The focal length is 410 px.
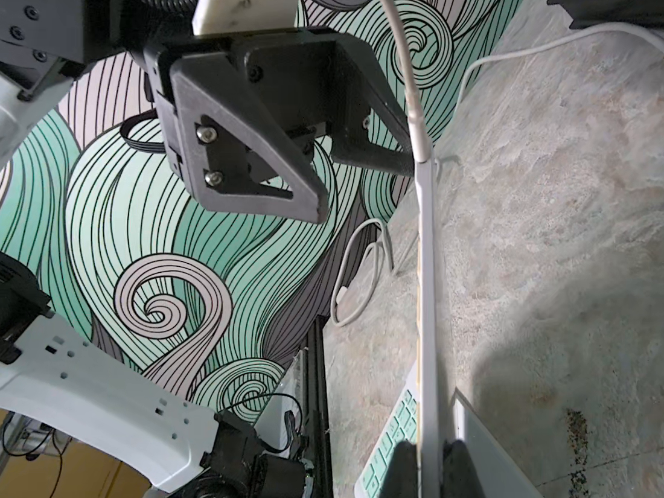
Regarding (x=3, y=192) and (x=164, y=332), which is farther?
(x=164, y=332)

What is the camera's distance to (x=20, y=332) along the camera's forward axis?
419 mm

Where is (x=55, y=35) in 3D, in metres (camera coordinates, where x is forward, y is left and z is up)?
(0.258, 0.145, 0.109)

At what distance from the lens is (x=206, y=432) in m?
0.490

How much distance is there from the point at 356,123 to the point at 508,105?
1.059 feet

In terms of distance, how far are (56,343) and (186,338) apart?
1.311ft

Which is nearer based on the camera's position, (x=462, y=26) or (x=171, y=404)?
(x=171, y=404)

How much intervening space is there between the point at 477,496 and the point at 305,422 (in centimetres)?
58.4

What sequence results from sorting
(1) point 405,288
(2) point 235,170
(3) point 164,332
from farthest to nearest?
(3) point 164,332 > (1) point 405,288 > (2) point 235,170

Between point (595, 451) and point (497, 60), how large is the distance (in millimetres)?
449

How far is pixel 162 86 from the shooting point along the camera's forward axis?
0.207 metres

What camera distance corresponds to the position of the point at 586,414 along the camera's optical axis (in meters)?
0.229

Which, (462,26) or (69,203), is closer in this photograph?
(462,26)

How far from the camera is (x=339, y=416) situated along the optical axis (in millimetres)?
554

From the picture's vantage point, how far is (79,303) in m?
0.779

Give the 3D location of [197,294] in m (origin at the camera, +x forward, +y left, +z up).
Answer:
(0.787, 0.221, -0.072)

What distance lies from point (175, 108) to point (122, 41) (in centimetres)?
10.5

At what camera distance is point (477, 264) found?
0.394m

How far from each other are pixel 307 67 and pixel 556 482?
274 mm

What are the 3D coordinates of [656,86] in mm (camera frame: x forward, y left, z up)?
(266, -253, 119)

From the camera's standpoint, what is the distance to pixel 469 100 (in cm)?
57.7

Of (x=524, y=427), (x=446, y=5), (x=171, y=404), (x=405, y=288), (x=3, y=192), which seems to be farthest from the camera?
(x=3, y=192)

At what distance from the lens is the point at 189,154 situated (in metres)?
0.213
